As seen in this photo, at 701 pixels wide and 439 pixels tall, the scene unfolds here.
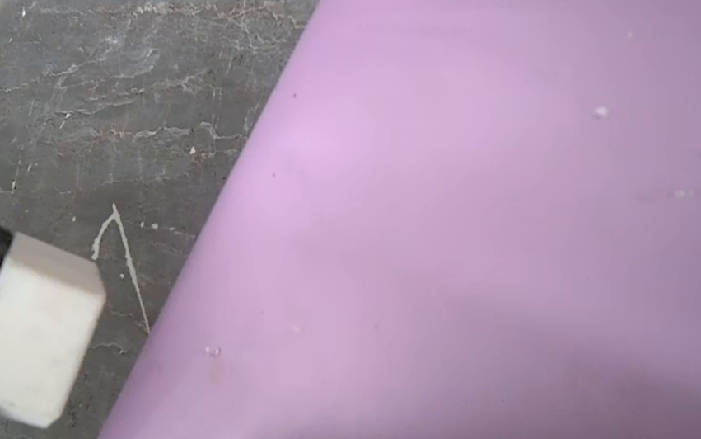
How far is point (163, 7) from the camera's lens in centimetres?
26.4

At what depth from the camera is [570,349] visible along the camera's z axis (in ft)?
0.296

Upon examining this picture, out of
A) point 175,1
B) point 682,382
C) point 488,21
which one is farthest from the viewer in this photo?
point 175,1

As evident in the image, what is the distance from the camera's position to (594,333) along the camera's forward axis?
89 mm

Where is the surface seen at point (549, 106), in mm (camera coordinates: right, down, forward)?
(33, -18, 100)

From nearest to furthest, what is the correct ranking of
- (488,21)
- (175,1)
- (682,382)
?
(682,382), (488,21), (175,1)

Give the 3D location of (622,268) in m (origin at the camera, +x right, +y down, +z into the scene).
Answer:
(0.040, 0.007, 0.090)

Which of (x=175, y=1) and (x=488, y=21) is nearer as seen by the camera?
(x=488, y=21)

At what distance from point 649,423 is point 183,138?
0.661ft

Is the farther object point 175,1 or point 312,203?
point 175,1

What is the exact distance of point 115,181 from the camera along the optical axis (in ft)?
0.806

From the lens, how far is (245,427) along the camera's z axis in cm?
10.9

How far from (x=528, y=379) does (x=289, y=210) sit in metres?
0.055

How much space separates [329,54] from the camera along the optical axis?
0.123 m

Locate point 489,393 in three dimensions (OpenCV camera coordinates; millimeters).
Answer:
(22, 27, 93)

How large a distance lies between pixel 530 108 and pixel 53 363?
3.68 inches

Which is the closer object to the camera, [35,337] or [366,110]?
[35,337]

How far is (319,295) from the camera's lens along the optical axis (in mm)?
110

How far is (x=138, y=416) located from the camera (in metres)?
0.120

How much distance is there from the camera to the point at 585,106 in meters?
0.098

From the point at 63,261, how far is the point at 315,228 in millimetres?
49

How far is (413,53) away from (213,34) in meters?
0.159

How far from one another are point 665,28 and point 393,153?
46 millimetres
